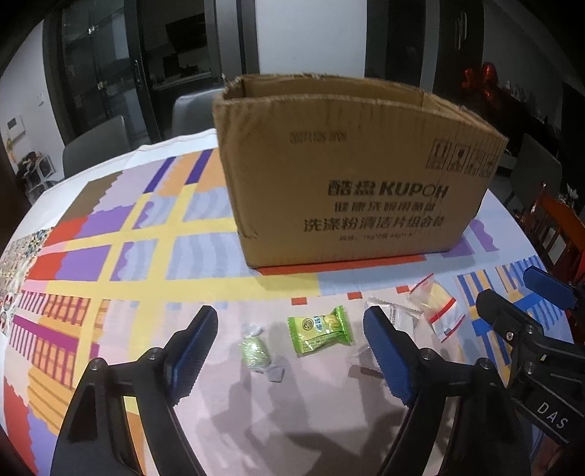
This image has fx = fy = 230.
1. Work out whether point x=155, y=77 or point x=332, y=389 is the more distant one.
Point x=155, y=77
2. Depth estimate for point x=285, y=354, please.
Approx. 0.161 meters
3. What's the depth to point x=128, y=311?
Approx. 0.183 meters
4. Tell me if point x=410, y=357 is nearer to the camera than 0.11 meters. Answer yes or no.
Yes
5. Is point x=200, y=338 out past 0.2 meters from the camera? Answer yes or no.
No
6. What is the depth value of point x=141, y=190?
Approx. 0.333 meters
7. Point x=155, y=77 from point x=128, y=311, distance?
Approx. 3.909 meters
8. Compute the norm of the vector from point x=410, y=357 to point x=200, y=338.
Approx. 0.087 meters
